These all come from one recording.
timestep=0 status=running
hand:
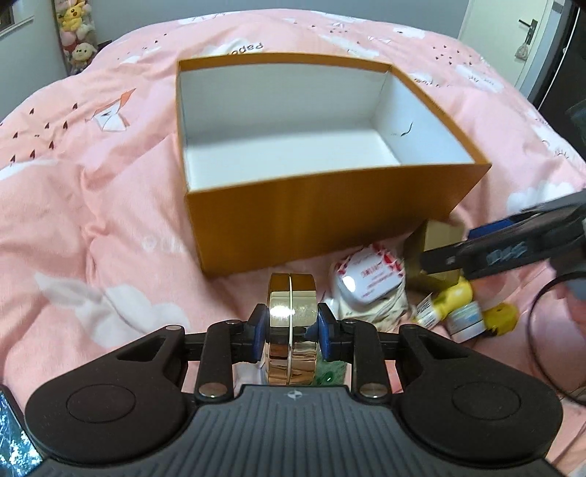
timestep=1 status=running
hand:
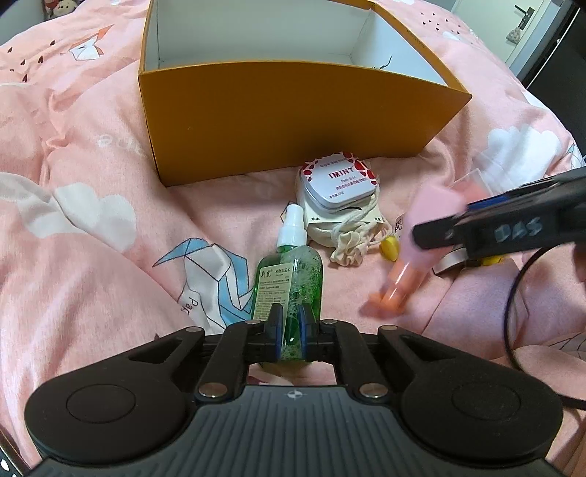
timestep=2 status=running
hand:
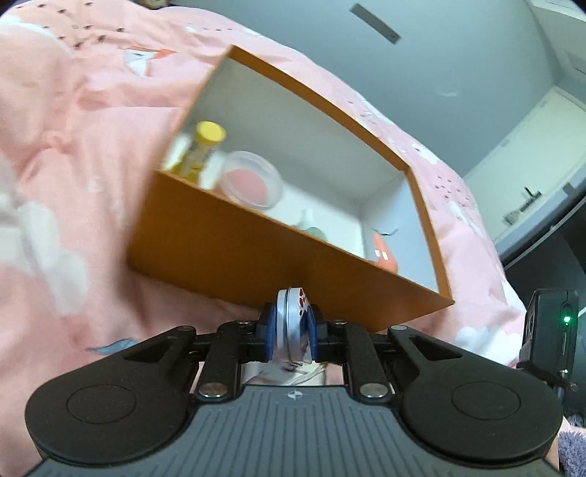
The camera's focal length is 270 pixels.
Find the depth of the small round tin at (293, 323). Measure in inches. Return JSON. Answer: {"estimate_in": 4.9}
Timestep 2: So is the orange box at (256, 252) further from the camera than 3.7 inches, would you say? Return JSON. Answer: {"estimate": true}
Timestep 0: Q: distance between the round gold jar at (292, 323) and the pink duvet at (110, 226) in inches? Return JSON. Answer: {"estimate_in": 8.4}
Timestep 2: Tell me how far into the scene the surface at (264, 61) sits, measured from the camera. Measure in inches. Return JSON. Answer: {"estimate_in": 9.7}
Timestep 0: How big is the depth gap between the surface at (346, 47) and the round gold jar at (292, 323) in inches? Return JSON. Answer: {"estimate_in": 19.2}
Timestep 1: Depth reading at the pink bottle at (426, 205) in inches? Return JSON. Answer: {"estimate_in": 6.9}
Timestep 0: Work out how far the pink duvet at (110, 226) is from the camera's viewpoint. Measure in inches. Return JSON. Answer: {"estimate_in": 9.1}
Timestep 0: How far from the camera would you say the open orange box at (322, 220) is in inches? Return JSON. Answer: {"estimate_in": 8.2}
